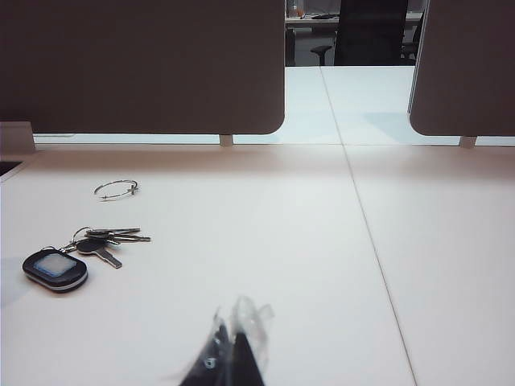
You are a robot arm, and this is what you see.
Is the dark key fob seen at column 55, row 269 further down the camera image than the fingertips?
No.
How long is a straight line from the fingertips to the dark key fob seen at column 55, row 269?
Approximately 30.5 cm.
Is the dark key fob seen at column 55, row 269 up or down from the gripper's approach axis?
Down.
